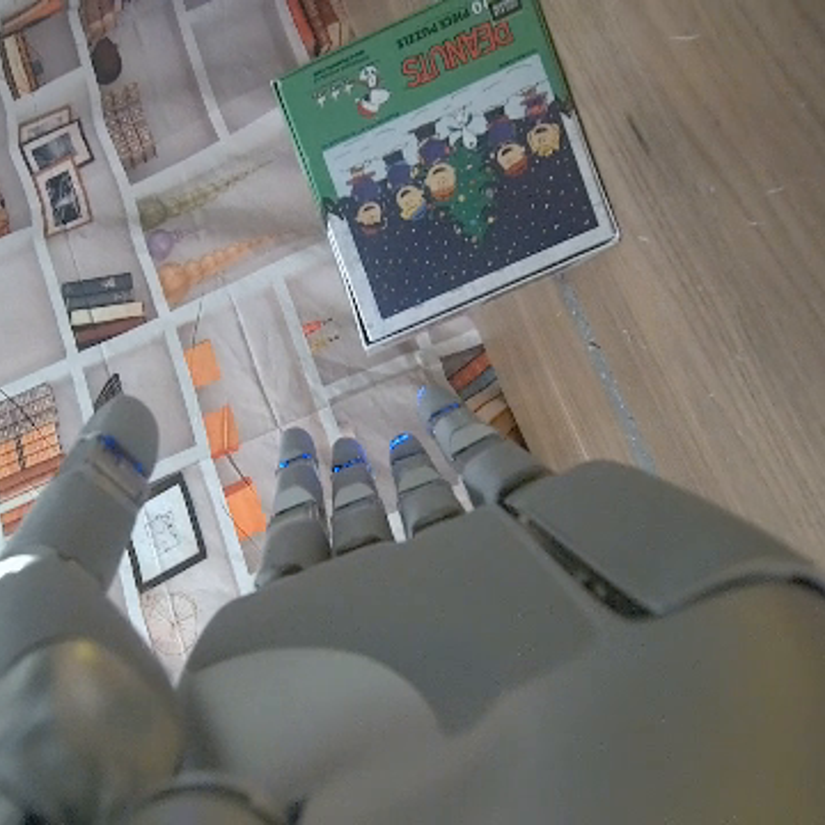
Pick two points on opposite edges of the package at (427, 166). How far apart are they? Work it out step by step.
Physical size ~ 14.7 cm
Edges: (322, 204), (575, 115)
Apparent size = sqrt((575 - 322)**2 + (204 - 115)**2) = 268 px
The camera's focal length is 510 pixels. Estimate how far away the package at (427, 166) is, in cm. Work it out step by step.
Distance from the camera = focal length * physical size / apparent size = 510 * 14.7 / 268 = 28.0 cm
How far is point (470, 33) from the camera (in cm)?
28.7
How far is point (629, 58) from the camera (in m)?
0.23
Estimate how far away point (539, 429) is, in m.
0.54
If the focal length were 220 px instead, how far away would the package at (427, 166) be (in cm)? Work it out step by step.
Distance from the camera = focal length * physical size / apparent size = 220 * 14.7 / 268 = 12.1 cm
